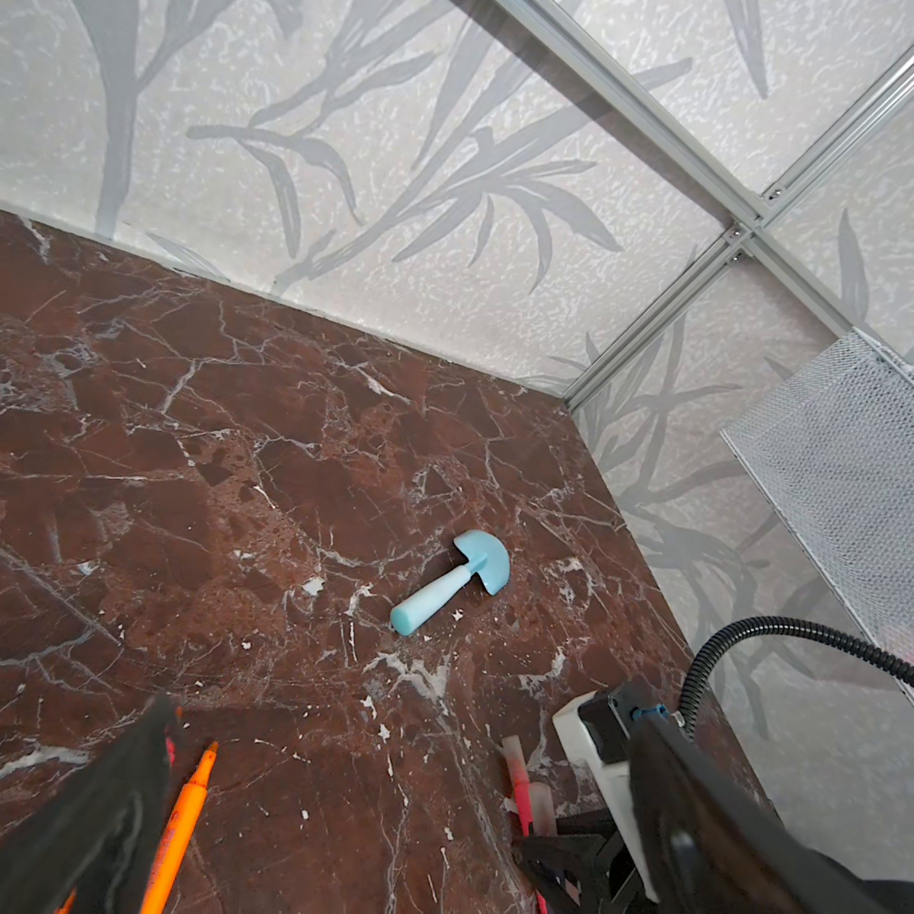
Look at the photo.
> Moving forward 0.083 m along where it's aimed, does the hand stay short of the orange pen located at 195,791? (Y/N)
Y
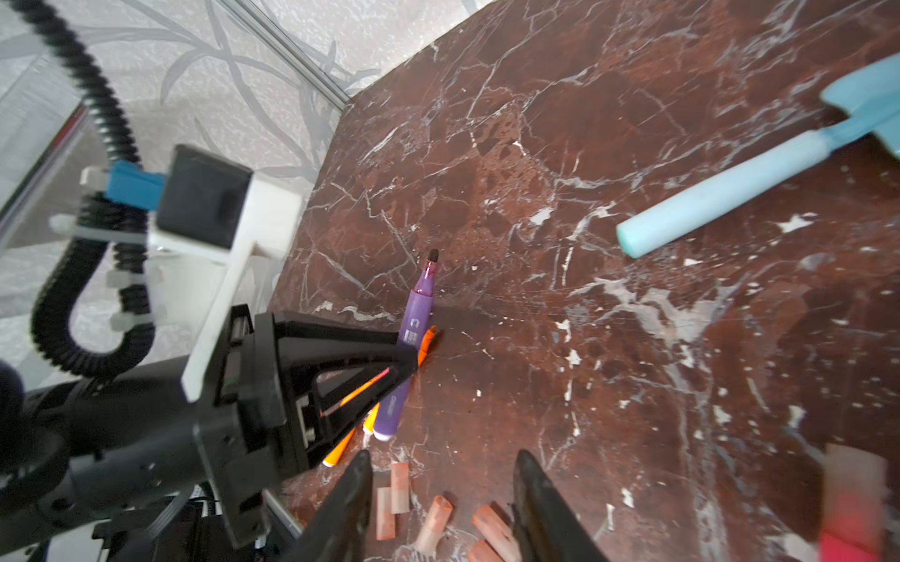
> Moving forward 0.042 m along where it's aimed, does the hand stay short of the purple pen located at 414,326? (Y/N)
Y
